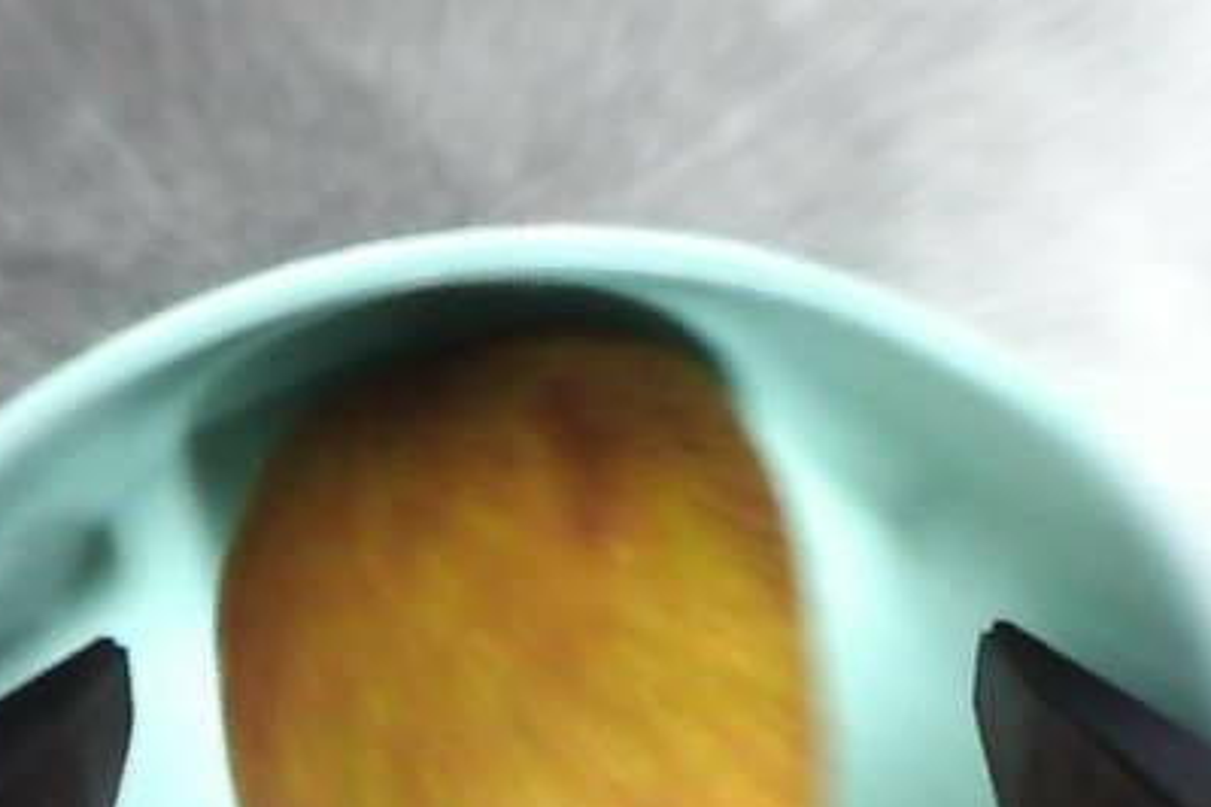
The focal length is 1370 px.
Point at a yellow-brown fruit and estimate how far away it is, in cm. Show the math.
Location: (523, 671)
Opposite edges: (230, 750), (809, 660)
Size in the image = √((809 - 230)² + (750 - 660)²) = 586 px
Real size ≈ 5.2 cm
Distance = focal length × real size / size in the image = 1370 × 5.2 / 586 = 12.2 cm
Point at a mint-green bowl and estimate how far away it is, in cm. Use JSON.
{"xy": [993, 489], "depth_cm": 15.6}
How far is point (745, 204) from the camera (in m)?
0.15
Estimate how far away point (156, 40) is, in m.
0.14
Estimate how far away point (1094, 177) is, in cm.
15.5
